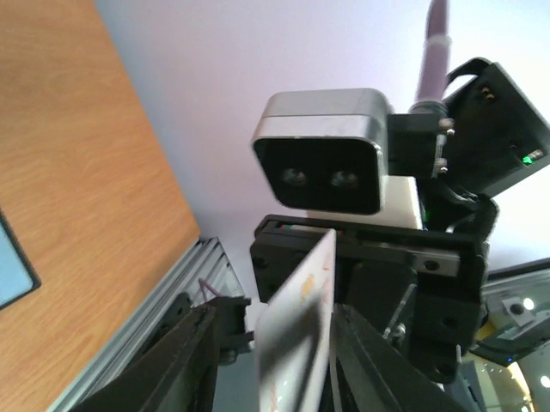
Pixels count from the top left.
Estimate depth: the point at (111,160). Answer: 53.9 centimeters
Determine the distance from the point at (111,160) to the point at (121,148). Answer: 4.3 centimeters
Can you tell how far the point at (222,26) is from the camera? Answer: 64.2 centimeters
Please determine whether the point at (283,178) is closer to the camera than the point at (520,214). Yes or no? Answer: Yes
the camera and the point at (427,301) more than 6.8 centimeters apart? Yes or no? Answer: Yes
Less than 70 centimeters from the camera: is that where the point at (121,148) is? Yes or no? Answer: Yes
